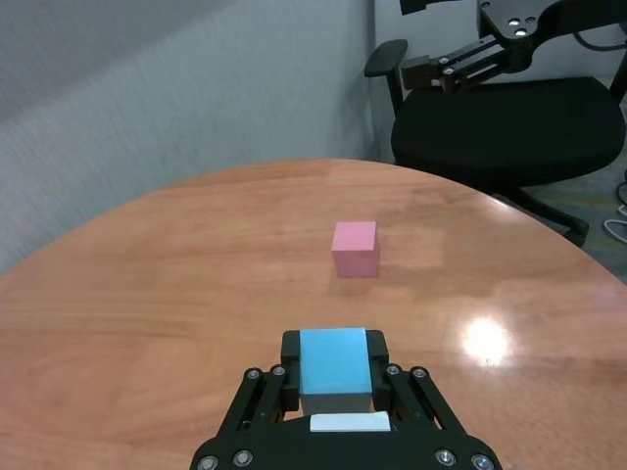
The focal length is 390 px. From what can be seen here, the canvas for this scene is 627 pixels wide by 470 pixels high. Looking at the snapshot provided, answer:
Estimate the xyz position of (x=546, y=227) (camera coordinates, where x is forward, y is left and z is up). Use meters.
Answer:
(0.286, -0.178, 0.009)

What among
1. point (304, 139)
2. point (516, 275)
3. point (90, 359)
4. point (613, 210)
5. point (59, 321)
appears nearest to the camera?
point (516, 275)

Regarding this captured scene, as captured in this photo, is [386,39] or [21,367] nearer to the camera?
[21,367]

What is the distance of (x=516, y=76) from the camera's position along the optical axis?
1108mm

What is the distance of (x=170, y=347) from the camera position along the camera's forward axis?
0.928ft

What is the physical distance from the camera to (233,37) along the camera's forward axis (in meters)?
0.66

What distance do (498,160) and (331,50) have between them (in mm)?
495

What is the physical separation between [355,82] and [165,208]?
897mm

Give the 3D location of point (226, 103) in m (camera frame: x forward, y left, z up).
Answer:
(0.672, 0.144, 0.238)

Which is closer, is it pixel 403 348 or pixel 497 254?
pixel 403 348

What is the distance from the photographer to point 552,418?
0.641 ft

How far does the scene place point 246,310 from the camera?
292mm

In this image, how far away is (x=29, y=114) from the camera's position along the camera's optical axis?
0.40 meters

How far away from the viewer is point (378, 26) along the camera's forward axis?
1117 millimetres

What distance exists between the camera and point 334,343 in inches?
6.39

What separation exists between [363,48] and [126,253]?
1055 millimetres

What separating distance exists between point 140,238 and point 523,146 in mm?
871

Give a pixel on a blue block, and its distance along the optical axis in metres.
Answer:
[333, 359], 0.156 metres
